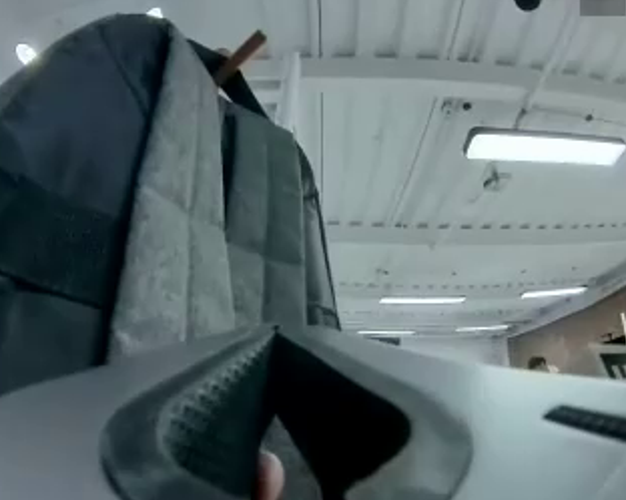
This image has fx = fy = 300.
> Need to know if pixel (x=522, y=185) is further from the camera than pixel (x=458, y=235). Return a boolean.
false
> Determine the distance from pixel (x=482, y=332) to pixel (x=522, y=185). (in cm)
408 cm
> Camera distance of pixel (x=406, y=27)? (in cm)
121 cm
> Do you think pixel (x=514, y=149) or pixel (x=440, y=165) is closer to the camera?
pixel (x=514, y=149)
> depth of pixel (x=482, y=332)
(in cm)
550 cm
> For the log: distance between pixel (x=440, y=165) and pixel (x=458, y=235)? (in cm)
112 cm
